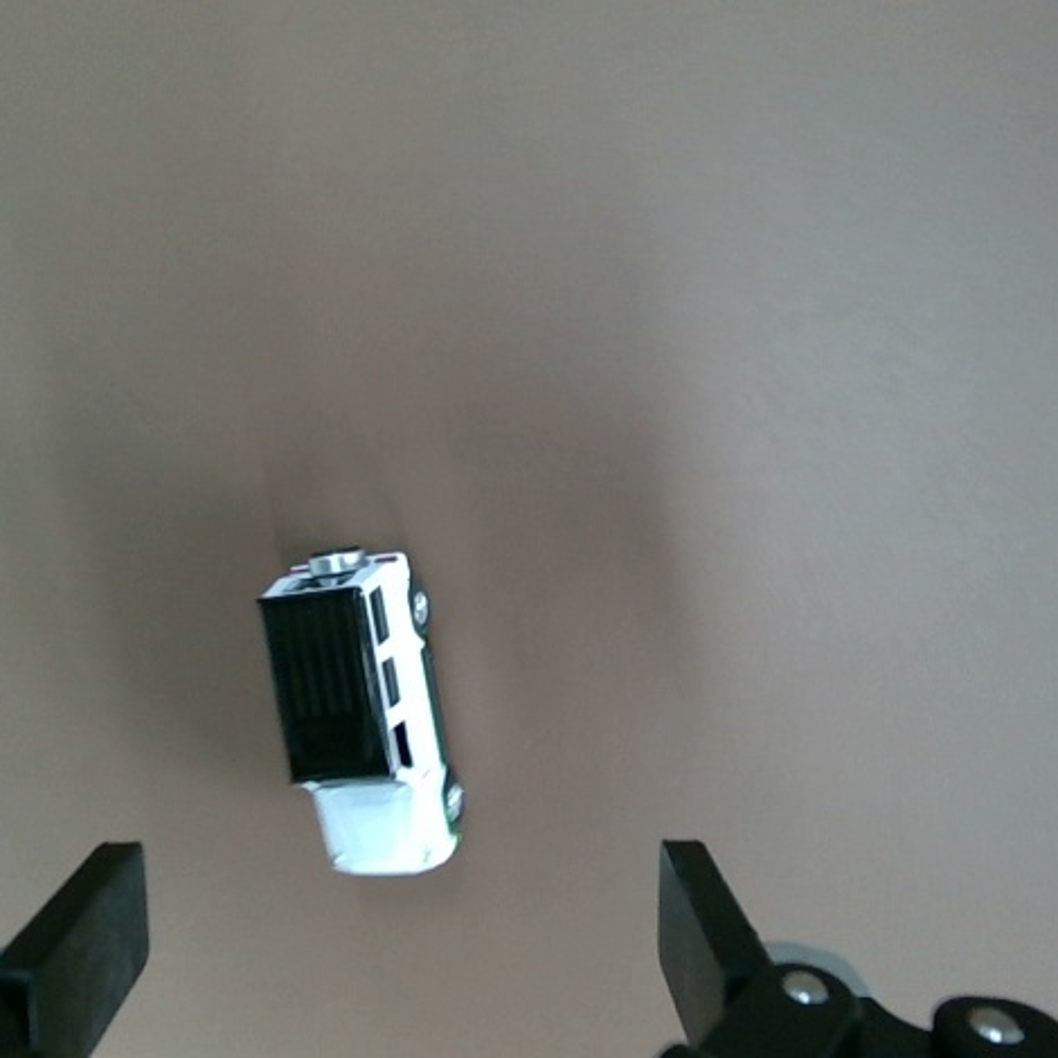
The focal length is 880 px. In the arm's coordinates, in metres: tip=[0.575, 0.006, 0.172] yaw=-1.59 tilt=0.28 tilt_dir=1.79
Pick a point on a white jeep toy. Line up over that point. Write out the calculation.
White jeep toy: pixel (345, 617)
Where the gripper would land: (558, 616)
Error right in the picture ≈ -0.067 m
Error up in the picture ≈ 0.009 m
Picture right, in the arm's axes = (cos(yaw), sin(yaw)) = (cos(-1.59), sin(-1.59)) = (-0.019, -1.000)
Picture up, in the arm's axes = (-sin(yaw), cos(yaw)) = (1.000, -0.019)
Move = error right * picture right + error up * picture up = -0.067 * (-0.019, -1.000) + 0.009 * (1.000, -0.019) = (0.010, 0.067) m
Goal = tip + move = (0.575, 0.006) + (0.010, 0.067) = (0.585, 0.073) m
Distance to move = sqrt(0.010^2 + 0.067^2) = 0.068 m
Lined up before the move (within 0.02 m)? 0.068 >= 0.02, so no
